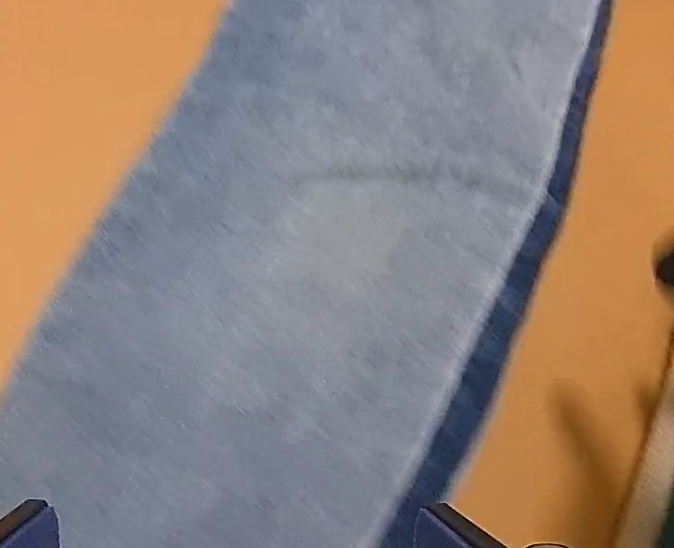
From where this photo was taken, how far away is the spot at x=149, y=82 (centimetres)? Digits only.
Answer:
25.4
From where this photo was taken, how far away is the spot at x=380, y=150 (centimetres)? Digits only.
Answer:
27.0
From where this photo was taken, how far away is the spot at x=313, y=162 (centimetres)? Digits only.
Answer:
25.6
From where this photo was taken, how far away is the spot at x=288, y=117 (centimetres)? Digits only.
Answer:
26.1
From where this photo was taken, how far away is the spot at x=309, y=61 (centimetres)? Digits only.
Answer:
27.9
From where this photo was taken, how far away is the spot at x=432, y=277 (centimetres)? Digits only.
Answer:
25.0
